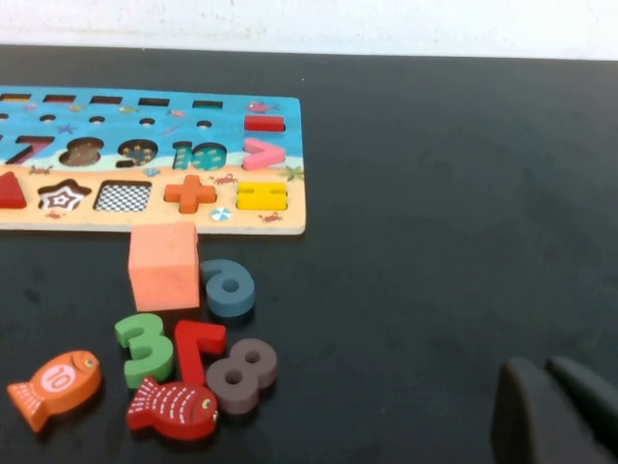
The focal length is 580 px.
| depth reading for the orange cube at column 162, row 266 | 279 millimetres. |
| point column 238, row 298 depth from viewpoint | 292 millimetres. |
| less depth (point column 347, row 358 vs point column 257, row 36) | Point column 347, row 358. |
| nearest to cam (point column 249, row 252|point column 83, row 352) | Point column 83, row 352. |
| point column 556, row 414 distance from viewpoint | 88 millimetres. |
| Euclidean distance point column 346, row 223 to the orange cube at column 162, row 266 | 125 millimetres. |
| depth of point column 346, row 223 | 359 millimetres. |
| est. distance point column 238, row 298 to point column 83, row 352 | 75 millimetres. |
